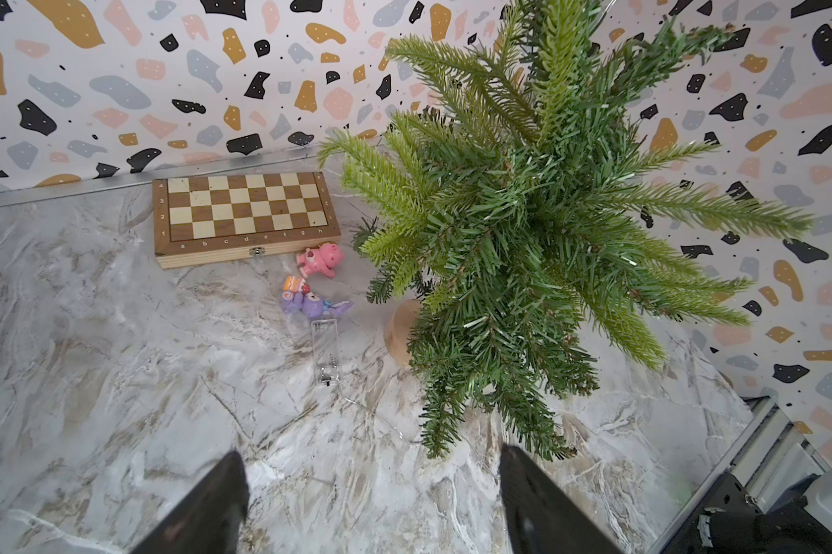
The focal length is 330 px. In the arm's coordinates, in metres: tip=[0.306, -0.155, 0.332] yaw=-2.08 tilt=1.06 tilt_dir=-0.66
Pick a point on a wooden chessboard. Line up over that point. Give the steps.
Wooden chessboard: at (221, 218)
Going straight down, the gripper lands at: (302, 496)
Offset right in the image ≈ -0.144 m
Offset up in the image ≈ 0.300 m
Image right, in the arm's axes = (cos(yaw), sin(yaw)) = (cos(-2.08), sin(-2.08)) = (-0.487, -0.873)
Image up, in the arm's axes = (-sin(yaw), cos(yaw)) = (0.873, -0.487)
Move = offset right × image right + offset up × image up = -0.144 × (-0.487, -0.873) + 0.300 × (0.873, -0.487) = (0.332, -0.020) m
Goal = tip + move = (0.306, -0.155) + (0.332, -0.020) = (0.638, -0.175) m
Length of the move = √(0.332² + (-0.020)²) = 0.333 m
Lined up to begin with (within 0.02 m)? 0.333 ≥ 0.02, so no
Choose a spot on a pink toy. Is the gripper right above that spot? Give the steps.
Pink toy: at (320, 259)
Going straight down, the gripper lands at: (302, 496)
Offset right in the image ≈ -0.007 m, ignoring height (the point only appears right of the landing spot because of the viewpoint)
Offset up in the image ≈ 0.265 m
Image right, in the arm's axes = (cos(yaw), sin(yaw)) = (cos(-2.08), sin(-2.08)) = (-0.487, -0.873)
Image up, in the arm's axes = (-sin(yaw), cos(yaw)) = (0.873, -0.487)
Move = offset right × image right + offset up × image up = -0.007 × (-0.487, -0.873) + 0.265 × (0.873, -0.487) = (0.235, -0.123) m
Goal = tip + move = (0.306, -0.155) + (0.235, -0.123) = (0.541, -0.278) m
Length of the move = √(0.235² + (-0.123)²) = 0.265 m
Lined up (within 0.02 m)? 0.265 ≥ 0.02, so no
